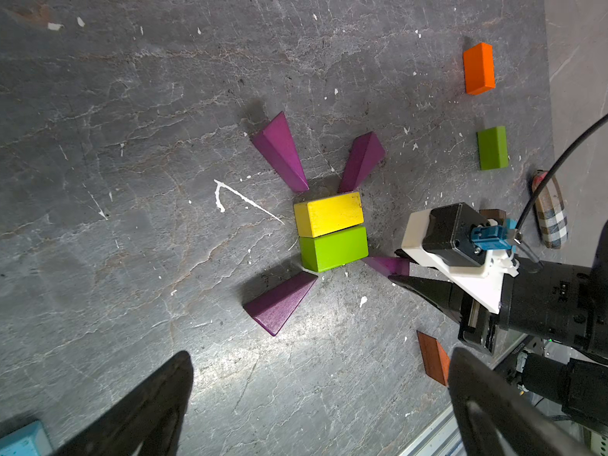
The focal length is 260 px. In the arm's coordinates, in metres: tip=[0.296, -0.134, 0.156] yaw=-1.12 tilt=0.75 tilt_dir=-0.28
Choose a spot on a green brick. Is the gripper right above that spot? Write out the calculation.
Green brick: at (333, 248)
Spot straight below the gripper: (231, 296)
Offset right in the image ~ 0.081 m
Offset up in the image ~ 0.036 m
Image right, in the arm's axes = (cos(yaw), sin(yaw)) = (cos(-1.12), sin(-1.12)) = (0.436, -0.900)
Image up, in the arm's axes = (-sin(yaw), cos(yaw)) = (0.900, 0.436)
Move = offset right * image right + offset up * image up = 0.081 * (0.436, -0.900) + 0.036 * (0.900, 0.436) = (0.068, -0.057) m
Goal = tip + move = (0.296, -0.134) + (0.068, -0.057) = (0.364, -0.191) m
Distance to move = sqrt(0.068**2 + (-0.057)**2) = 0.089 m
Lined up (within 0.02 m)? 0.089 >= 0.02, so no
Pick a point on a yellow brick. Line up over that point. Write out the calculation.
Yellow brick: at (329, 214)
Spot straight below the gripper: (231, 296)
Offset right in the image ~ 0.076 m
Offset up in the image ~ 0.065 m
Image right, in the arm's axes = (cos(yaw), sin(yaw)) = (cos(-1.12), sin(-1.12)) = (0.436, -0.900)
Image up, in the arm's axes = (-sin(yaw), cos(yaw)) = (0.900, 0.436)
Move = offset right * image right + offset up * image up = 0.076 * (0.436, -0.900) + 0.065 * (0.900, 0.436) = (0.092, -0.040) m
Goal = tip + move = (0.296, -0.134) + (0.092, -0.040) = (0.388, -0.174) m
Distance to move = sqrt(0.092**2 + (-0.040)**2) = 0.100 m
Lined up already (within 0.02 m)? 0.100 >= 0.02, so no
